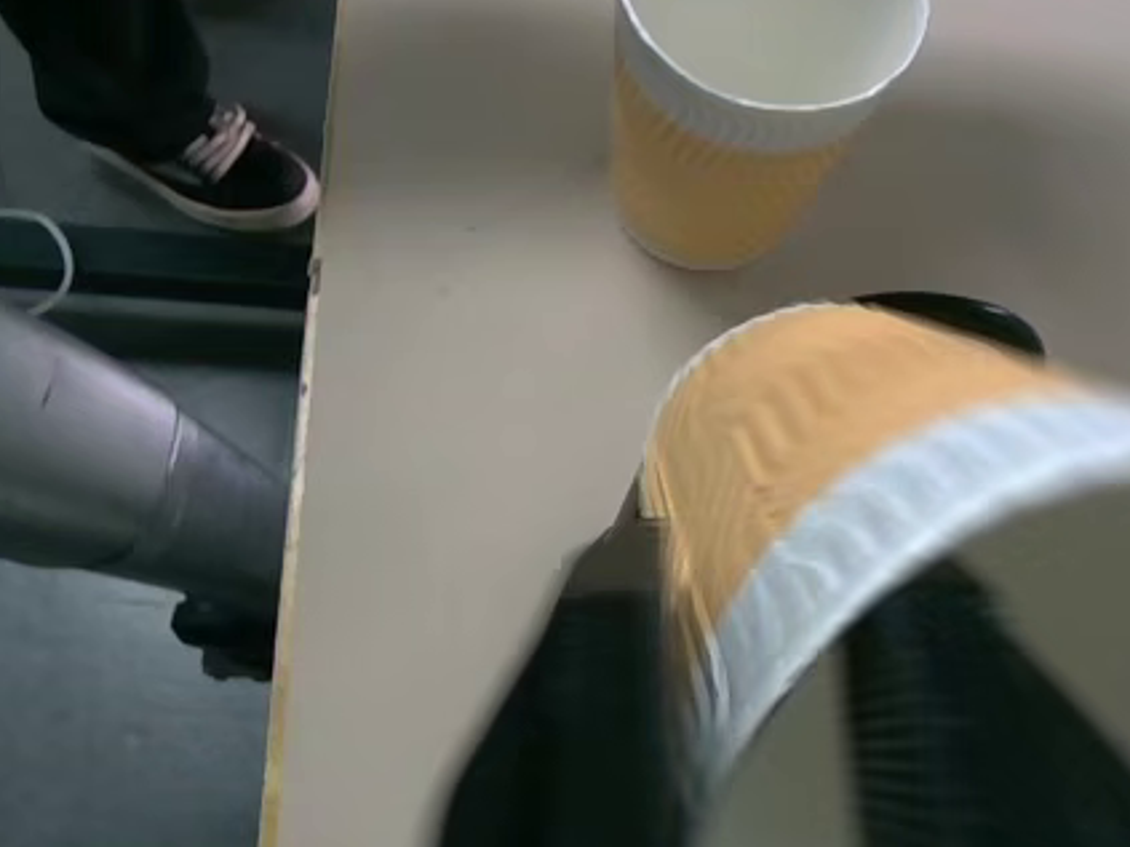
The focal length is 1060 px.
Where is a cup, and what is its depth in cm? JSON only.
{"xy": [773, 6], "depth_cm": 27.9}
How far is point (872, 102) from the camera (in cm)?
24.3
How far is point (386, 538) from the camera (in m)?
0.27
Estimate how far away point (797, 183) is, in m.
0.27
